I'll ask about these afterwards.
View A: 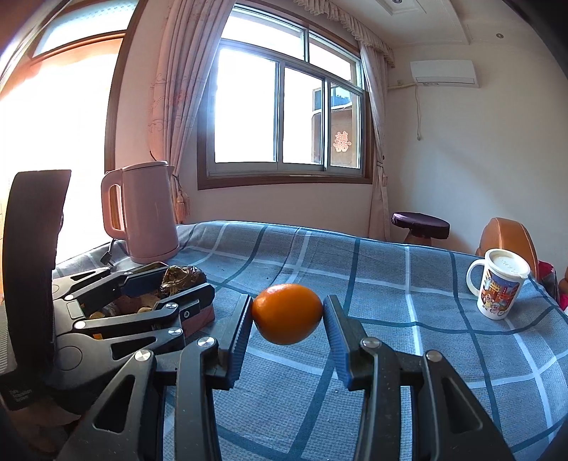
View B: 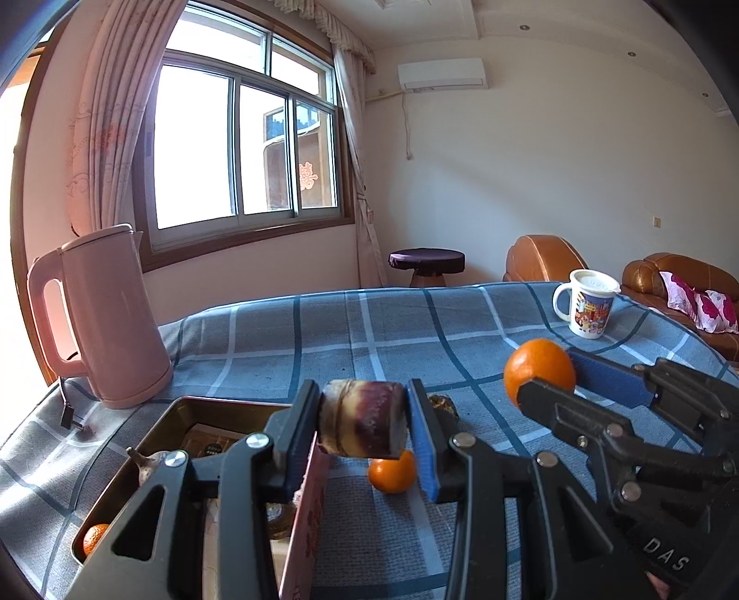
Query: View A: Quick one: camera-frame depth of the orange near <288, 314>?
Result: It's roughly 104 mm from the lens.
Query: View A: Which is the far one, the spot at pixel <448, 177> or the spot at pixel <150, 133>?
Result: Looks like the spot at pixel <448, 177>.
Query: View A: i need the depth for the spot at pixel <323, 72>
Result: Roughly 1495 mm from the viewpoint.
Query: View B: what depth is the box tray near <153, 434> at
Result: The depth is 176 mm.
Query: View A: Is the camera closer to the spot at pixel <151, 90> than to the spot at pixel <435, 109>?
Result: yes
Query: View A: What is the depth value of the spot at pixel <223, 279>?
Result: 382 mm from the camera.
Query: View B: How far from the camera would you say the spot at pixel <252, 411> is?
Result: About 226 mm from the camera.
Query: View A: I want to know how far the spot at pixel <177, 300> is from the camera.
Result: Maybe 131 mm.
